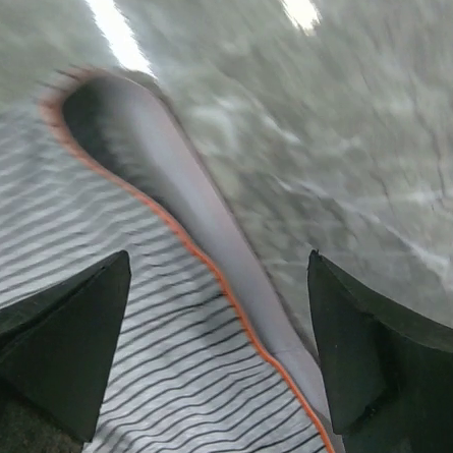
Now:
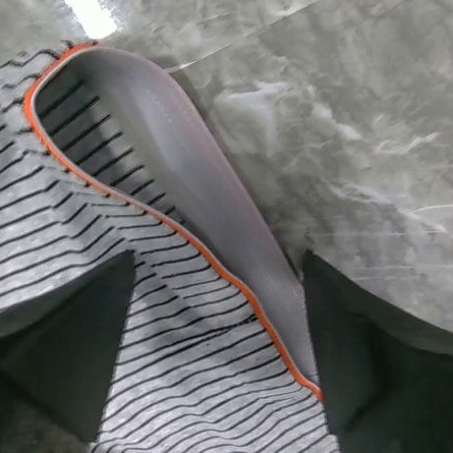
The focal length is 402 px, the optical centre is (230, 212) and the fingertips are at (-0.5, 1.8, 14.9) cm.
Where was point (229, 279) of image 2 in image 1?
[203, 260]
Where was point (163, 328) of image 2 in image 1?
[148, 303]
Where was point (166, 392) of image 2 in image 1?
[151, 365]
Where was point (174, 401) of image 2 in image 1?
[158, 374]
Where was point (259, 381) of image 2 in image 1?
[227, 353]
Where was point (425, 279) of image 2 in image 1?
[368, 266]
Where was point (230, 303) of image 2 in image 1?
[203, 281]
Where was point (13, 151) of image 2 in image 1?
[43, 147]
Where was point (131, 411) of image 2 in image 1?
[122, 384]
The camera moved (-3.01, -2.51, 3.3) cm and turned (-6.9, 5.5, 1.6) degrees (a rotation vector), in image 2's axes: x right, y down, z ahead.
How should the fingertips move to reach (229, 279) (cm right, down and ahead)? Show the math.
In image 1: (203, 260)
Lens distortion: small
With the camera's turn undone = (203, 260) rotated by (6.9, -5.5, -1.6) degrees = (165, 213)
Parallax in y = 213 - 279 = -66 px
Pixels from centre = 213 - 212 = 1 px
Depth = (focal length * move down - pixels from centre * move ahead) / parallax = (402 * (-2.51) - 1 * 3.3) / (-66) = (-1009.02 - 3.3) / (-66) = -1012.32 / (-66) = 15.3 cm
Right of the camera = (x - centre x) * depth / focal length = (229 - 230) * 15.3 / 402 = 0.0 cm
Down from the camera = (y - centre y) * depth / focal length = (279 - 212) * 15.3 / 402 = 2.6 cm
From the fingertips = (right, down, depth) - fingertips = (0.0, 2.6, 15.3) - (-0.5, 1.8, 14.9) = (0.5, 0.8, 0.4) cm
Would closing now pinch that exact spot? yes
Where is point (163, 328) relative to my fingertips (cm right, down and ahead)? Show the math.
In image 1: (148, 303)
Lens distortion: small
With the camera's turn undone = (148, 303) rotated by (6.9, -5.5, -1.6) degrees = (111, 258)
Parallax in y = 258 - 328 = -70 px
Pixels from centre = 258 - 212 = 46 px
Depth = (focal length * move down - pixels from centre * move ahead) / parallax = (402 * (-2.51) - 46 * 3.3) / (-70) = (-1009.02 - 151.8) / (-70) = -1160.82 / (-70) = 16.6 cm
Right of the camera = (x - centre x) * depth / focal length = (163 - 230) * 16.6 / 402 = -2.8 cm
Down from the camera = (y - centre y) * depth / focal length = (328 - 212) * 16.6 / 402 = 4.8 cm
From the fingertips = (right, down, depth) - fingertips = (-2.8, 4.8, 16.6) - (-0.5, 1.8, 14.9) = (-2.3, 3.0, 1.7) cm
Would closing now pinch that exact spot? no
